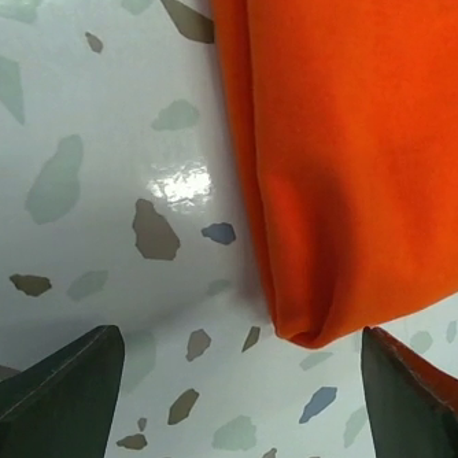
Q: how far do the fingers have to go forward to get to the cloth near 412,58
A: 5.6 centimetres.
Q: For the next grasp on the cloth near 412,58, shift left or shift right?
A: Right.
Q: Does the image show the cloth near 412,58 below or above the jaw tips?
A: Above.
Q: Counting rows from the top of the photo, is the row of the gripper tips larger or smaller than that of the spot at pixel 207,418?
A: Smaller.
